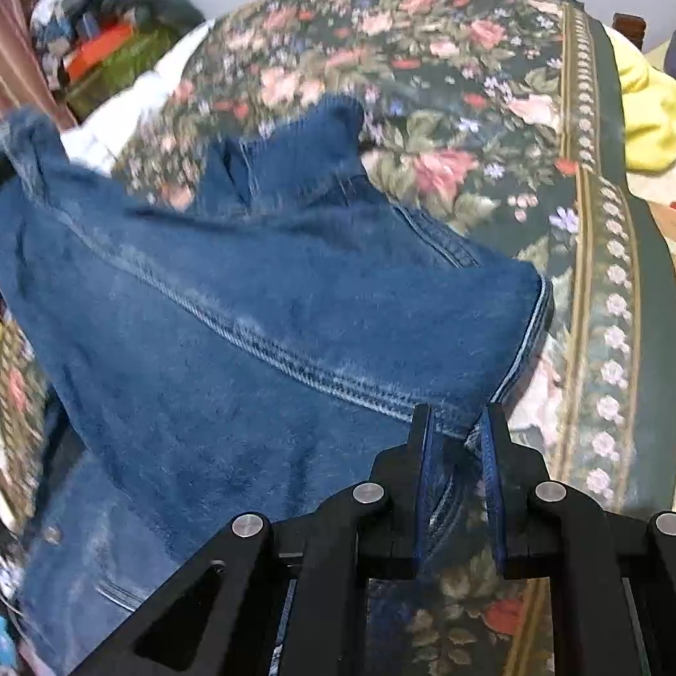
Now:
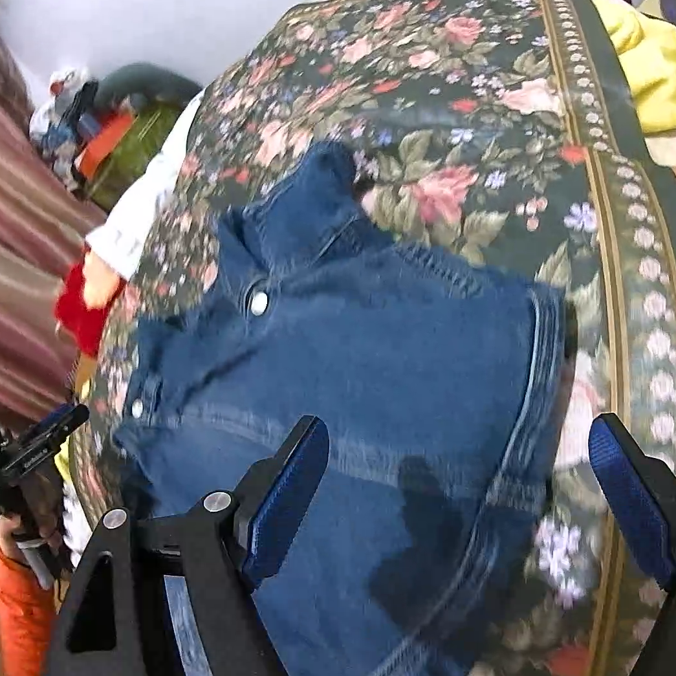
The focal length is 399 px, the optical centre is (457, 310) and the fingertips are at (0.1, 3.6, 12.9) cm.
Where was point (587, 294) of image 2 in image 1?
[558, 283]
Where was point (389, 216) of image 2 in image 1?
[385, 179]
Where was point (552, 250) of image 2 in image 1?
[533, 240]
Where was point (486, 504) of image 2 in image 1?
[464, 448]
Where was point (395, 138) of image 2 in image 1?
[405, 111]
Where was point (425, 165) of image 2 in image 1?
[428, 143]
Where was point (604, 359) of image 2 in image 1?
[564, 341]
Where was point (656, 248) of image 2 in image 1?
[625, 259]
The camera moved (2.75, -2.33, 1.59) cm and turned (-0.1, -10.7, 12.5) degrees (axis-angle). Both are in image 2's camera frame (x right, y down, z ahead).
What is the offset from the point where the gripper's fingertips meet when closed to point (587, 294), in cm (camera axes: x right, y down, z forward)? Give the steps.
In image 1: (558, 283)
Lens distortion: small
With the camera's turn undone = (558, 283) rotated by (0.1, 10.7, -12.5) degrees = (632, 249)
Disparity in x = 632 − 587 = 45 px
Pixels from centre = 632 − 457 = 175 px
Depth = (focal length × move right − pixels from centre × move ahead) ÷ disparity = (399 × 2.75 − 175 × 1.59) ÷ 45 = (1097.25 − 278.25) ÷ 45 = 819 ÷ 45 = 18.2 cm
Right of the camera ≈ 6.2 cm
Down from the camera ≈ -0.8 cm
From the fingertips = (right, down, depth) − fingertips = (6.2, -0.8, 18.2) − (0.1, 3.6, 12.9) = (6.1, -4.4, 5.3) cm
Between the fingers? no
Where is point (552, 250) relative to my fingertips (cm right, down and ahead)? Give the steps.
In image 1: (533, 240)
Lens distortion: small
With the camera's turn undone = (533, 240) rotated by (0.1, 10.7, -12.5) degrees = (595, 212)
Disparity in x = 595 − 552 = 43 px
Pixels from centre = 595 − 457 = 138 px
Depth = (focal length × move right − pixels from centre × move ahead) ÷ disparity = (399 × 2.75 − 138 × 1.59) ÷ 43 = (1097.25 − 219.42) ÷ 43 = 877.83 ÷ 43 = 20.4 cm
Right of the camera ≈ 5.1 cm
Down from the camera ≈ -3.2 cm
From the fingertips = (right, down, depth) − fingertips = (5.1, -3.2, 20.4) − (0.1, 3.6, 12.9) = (5.0, -6.8, 7.5) cm
Between the fingers? no
